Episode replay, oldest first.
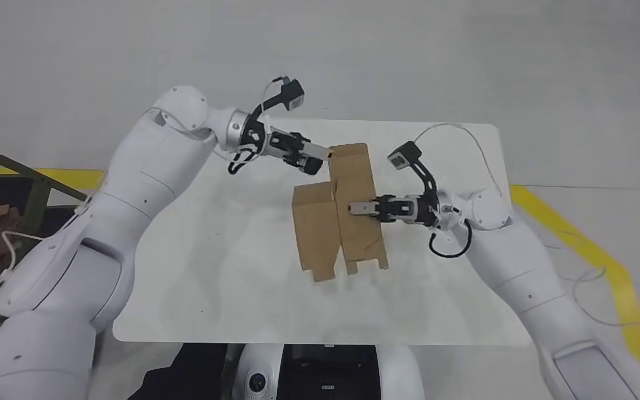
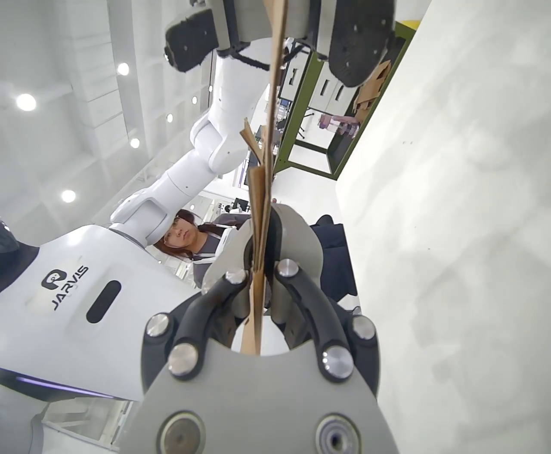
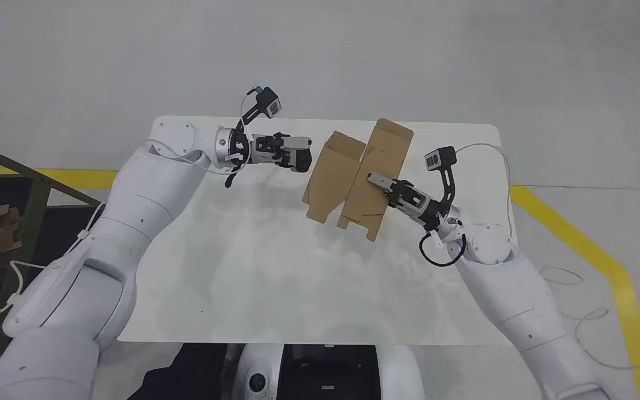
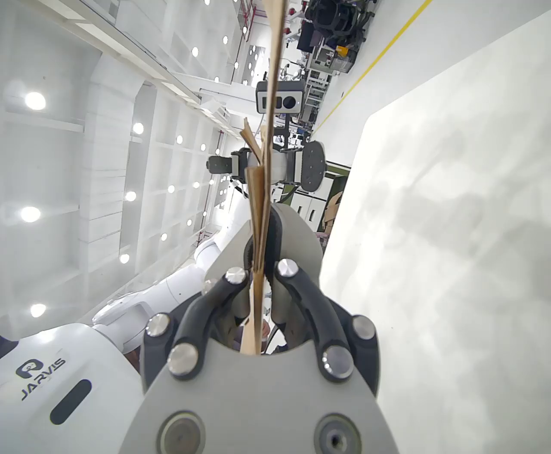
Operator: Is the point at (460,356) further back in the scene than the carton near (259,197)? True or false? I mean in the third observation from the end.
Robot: true
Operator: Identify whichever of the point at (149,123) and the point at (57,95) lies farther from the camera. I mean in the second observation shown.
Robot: point at (149,123)
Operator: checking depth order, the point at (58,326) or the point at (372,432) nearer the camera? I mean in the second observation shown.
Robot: point at (372,432)
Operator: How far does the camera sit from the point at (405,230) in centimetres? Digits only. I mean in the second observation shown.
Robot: 32.5
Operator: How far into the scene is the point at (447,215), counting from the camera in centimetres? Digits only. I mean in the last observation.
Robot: 25.0
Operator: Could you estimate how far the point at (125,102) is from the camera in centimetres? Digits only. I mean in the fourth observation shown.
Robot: 381.4
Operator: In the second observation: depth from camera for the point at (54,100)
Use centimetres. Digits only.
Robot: 313.4
